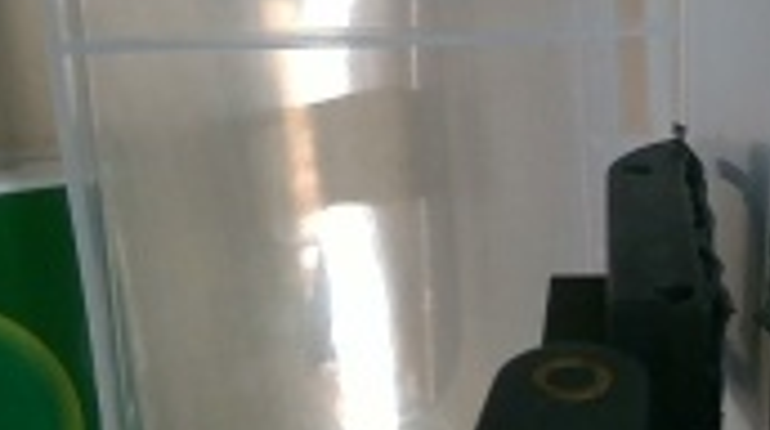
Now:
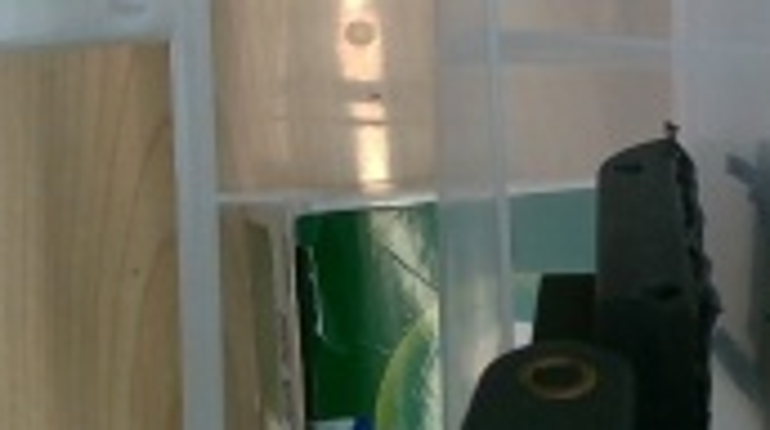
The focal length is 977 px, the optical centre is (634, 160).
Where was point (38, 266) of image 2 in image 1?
out of view
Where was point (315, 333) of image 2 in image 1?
out of view
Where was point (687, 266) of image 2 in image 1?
on the gripper
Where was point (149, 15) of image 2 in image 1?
out of view
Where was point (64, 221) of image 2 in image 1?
out of view
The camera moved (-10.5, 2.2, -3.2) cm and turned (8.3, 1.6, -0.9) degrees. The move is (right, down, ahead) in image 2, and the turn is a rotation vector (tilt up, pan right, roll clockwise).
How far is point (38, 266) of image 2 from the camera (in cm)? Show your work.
Match in image 1: out of view, so can't triangulate
Depth by eye ≈ 21.6 cm
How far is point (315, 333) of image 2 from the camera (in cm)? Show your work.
Match in image 1: out of view, so can't triangulate
Depth by eye ≈ 16.9 cm
